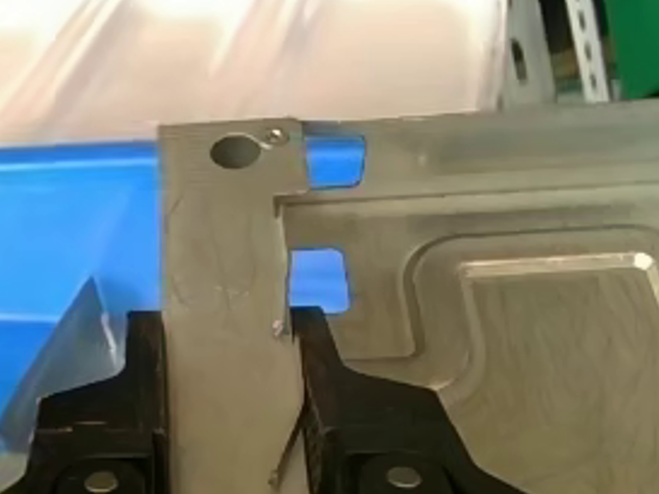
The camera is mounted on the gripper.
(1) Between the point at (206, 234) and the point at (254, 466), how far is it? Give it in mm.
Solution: The segment joining the point at (254, 466) and the point at (206, 234) has a length of 42 mm.
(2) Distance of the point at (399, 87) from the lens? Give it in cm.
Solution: The estimated depth of the point at (399, 87) from the camera is 46.8 cm.
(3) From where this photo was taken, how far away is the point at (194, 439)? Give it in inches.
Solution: The point at (194, 439) lies at roughly 5.6 in from the camera.
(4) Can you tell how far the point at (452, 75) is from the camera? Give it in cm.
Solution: The camera sees the point at (452, 75) at a depth of 46.3 cm.
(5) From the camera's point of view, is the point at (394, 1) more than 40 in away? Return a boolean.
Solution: false
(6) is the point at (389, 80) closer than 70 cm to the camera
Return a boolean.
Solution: true
